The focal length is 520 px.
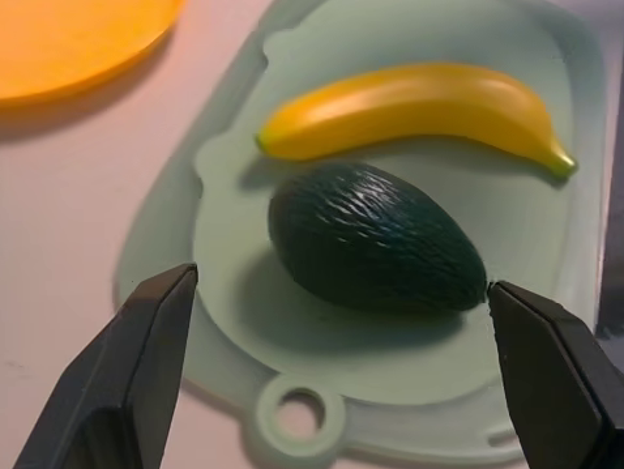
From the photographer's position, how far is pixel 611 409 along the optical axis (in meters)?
0.078

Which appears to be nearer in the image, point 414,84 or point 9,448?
point 9,448

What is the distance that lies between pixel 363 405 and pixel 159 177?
0.514ft

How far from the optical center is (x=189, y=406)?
20.3 centimetres

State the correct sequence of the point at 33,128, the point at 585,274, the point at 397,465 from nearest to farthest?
the point at 397,465 < the point at 585,274 < the point at 33,128

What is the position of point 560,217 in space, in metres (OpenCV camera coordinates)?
(0.121, -0.008, 0.253)

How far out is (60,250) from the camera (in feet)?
0.803

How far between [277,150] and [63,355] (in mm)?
136

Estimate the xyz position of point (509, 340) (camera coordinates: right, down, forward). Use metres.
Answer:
(0.044, 0.023, 0.113)

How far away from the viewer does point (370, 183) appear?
0.639ft

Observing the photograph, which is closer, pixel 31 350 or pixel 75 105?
pixel 31 350

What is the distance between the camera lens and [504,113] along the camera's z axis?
26.4 cm

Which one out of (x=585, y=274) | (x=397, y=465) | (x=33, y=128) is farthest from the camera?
(x=33, y=128)

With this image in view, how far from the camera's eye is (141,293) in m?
0.104

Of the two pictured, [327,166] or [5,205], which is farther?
[5,205]

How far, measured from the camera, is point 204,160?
0.276m

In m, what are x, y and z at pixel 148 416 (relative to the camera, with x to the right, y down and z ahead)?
(-0.029, 0.032, 0.087)

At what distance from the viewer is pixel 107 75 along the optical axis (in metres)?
0.300

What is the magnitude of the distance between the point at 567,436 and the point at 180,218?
0.205 m

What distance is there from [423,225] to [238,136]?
13.3 centimetres

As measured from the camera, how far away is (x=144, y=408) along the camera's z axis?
0.279 feet

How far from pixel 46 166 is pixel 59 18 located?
12.6 cm

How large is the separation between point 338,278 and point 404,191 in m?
0.042
